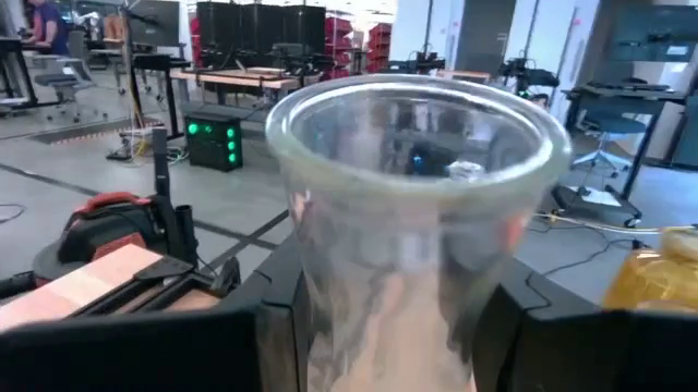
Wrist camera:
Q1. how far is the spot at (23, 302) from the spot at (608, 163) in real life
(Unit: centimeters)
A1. About 421.0 centimeters

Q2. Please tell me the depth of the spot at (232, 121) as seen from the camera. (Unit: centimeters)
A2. About 302.0 centimeters

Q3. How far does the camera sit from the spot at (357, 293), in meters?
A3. About 0.067 meters

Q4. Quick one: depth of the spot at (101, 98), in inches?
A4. About 175.2 inches

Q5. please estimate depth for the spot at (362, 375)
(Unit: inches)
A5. About 3.1 inches

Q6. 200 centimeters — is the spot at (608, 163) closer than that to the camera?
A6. No

